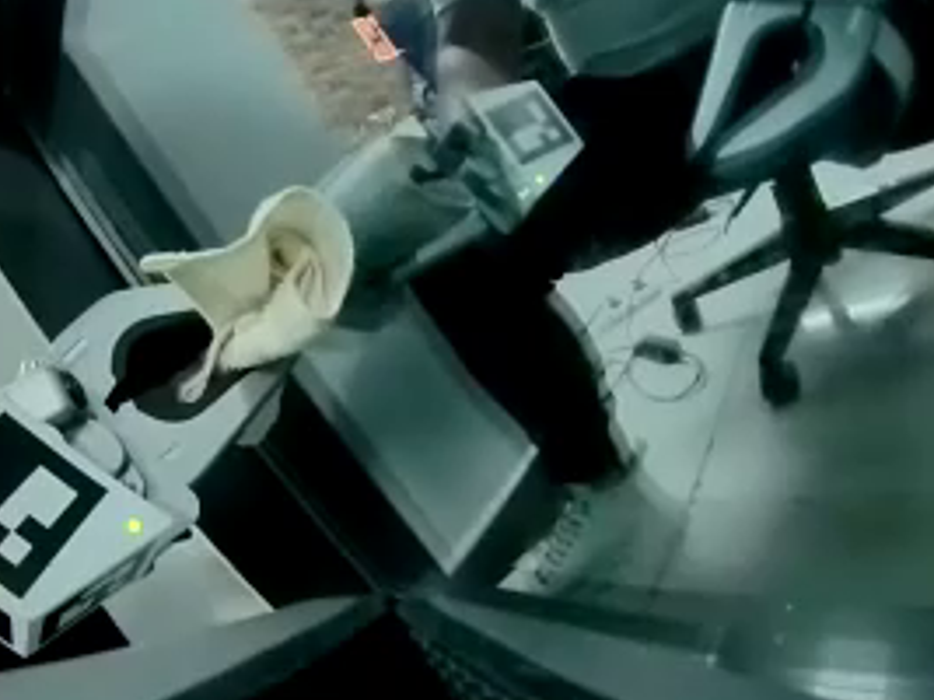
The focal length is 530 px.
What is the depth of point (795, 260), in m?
0.785
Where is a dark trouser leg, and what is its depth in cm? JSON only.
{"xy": [491, 299], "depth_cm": 60.0}
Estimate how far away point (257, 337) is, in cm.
23.8
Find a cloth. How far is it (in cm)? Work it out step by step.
Location: (267, 292)
Edges: (231, 244), (285, 354)
Apparent size = sqrt((285 - 231)**2 + (354 - 244)**2) = 123 px
Real size ~ 5.4 cm
Depth = focal length * real size / apparent size = 530 * 5.4 / 123 = 23.3 cm
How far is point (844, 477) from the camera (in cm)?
52.1
